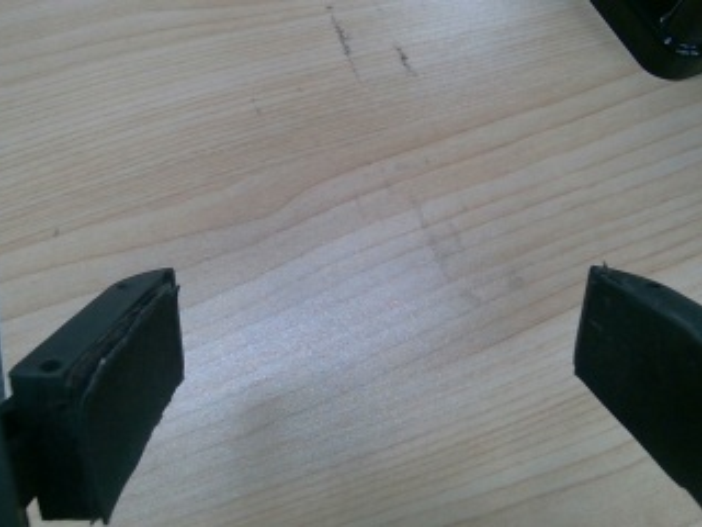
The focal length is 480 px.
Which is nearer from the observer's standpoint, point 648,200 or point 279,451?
point 279,451

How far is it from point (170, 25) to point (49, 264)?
0.113 metres

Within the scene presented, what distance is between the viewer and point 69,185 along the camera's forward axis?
0.170 meters

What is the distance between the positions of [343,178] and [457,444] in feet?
0.317

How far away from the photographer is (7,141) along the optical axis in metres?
0.176

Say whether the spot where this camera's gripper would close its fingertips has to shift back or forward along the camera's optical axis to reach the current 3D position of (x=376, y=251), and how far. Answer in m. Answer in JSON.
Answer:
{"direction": "forward", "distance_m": 0.050}

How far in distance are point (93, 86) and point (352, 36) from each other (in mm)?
108

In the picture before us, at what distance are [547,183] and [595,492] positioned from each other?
0.102 meters

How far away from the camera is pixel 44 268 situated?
0.519 feet

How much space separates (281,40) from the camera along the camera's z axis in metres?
0.198

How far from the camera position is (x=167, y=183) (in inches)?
6.76

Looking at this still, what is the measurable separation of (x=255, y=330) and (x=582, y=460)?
10.5 cm

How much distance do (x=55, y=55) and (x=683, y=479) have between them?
243mm

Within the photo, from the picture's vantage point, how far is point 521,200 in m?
0.173

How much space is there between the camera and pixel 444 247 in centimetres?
16.5

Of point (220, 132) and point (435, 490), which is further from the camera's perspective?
point (220, 132)

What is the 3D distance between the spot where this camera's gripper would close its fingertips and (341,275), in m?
0.047

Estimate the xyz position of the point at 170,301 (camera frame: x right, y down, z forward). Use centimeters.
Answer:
(-3.3, 0.7, 8.6)

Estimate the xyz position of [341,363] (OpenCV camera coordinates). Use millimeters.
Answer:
(-3, 31, 150)

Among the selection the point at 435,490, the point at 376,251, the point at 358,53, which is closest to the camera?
the point at 435,490

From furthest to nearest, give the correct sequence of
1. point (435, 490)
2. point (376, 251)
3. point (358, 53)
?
point (358, 53), point (376, 251), point (435, 490)

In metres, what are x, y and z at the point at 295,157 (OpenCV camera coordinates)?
(-0.021, -0.040, 0.177)

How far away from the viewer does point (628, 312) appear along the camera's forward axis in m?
0.088

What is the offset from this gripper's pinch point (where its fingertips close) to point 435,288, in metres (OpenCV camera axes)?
(0.024, 0.001, 0.046)

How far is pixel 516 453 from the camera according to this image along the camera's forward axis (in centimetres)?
14.2

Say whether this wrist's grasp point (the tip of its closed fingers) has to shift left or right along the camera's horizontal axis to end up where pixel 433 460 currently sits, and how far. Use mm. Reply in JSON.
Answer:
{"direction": "right", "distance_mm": 20}
